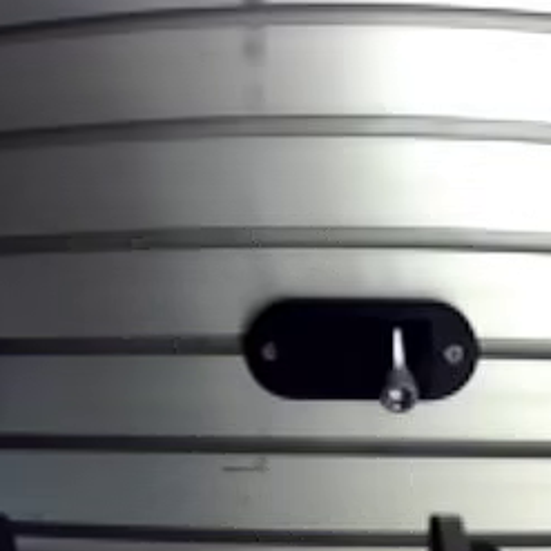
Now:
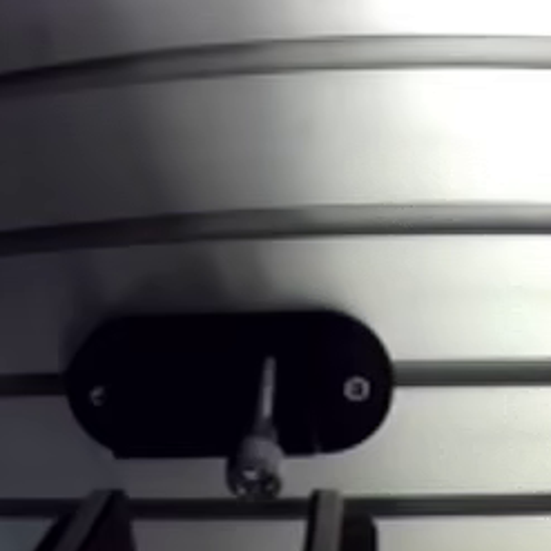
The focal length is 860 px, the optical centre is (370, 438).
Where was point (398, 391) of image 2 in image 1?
[480, 360]
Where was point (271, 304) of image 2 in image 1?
[396, 294]
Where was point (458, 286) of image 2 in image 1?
[523, 288]
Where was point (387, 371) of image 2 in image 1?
[474, 345]
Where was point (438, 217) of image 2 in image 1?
[511, 241]
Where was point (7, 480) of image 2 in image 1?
[175, 422]
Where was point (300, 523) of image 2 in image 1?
[399, 460]
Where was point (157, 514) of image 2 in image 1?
[291, 452]
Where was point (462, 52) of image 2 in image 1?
[532, 132]
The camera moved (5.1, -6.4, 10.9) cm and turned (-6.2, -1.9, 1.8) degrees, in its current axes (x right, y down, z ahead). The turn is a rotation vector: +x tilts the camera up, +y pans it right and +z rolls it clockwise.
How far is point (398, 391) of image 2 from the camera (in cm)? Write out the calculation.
Same point in image 1: (480, 360)
Lens distortion: small
Without the rotation = (480, 360) rotated by (6.2, 1.9, -1.8) degrees = (507, 260)
Disparity in y = 260 - 391 = -131 px
Pixels from centre = 260 - 438 = -178 px
Depth = (focal length · move down - pixels from centre · move ahead) / disparity = (860 · (-6.4) - (-178) · 10.9) / (-131) = (-5504 - (-1940.2)) / (-131) = -3563.8 / (-131) = 27.2 cm
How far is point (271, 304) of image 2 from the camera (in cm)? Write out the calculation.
Same point in image 1: (396, 294)
Lens distortion: small
Without the rotation = (396, 294) rotated by (6.2, 1.9, -1.8) degrees = (419, 195)
Disparity in x = 419 - 271 = 148 px
Pixels from centre = 419 - 370 = 49 px
Depth = (focal length · move right - pixels from centre · move ahead) / disparity = (860 · 5.1 - 49 · 10.9) / 148 = (4386 - 534.1) / 148 = 3851.9 / 148 = 26.0 cm
